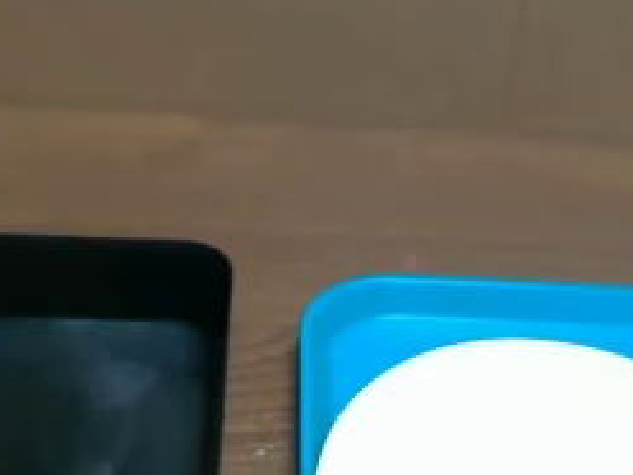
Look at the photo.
the depth at the point at (606, 259)? Give it in inches. Roughly is fine. Number only.
19
Which one is more in the foreground, the point at (379, 75) or the point at (261, 473)?
point at (261, 473)
Distance of the point at (412, 448) from the lens? Give it in inches. Roughly is fine. Number only.
12
Farther one, the point at (90, 164) or the point at (601, 144)?
point at (601, 144)
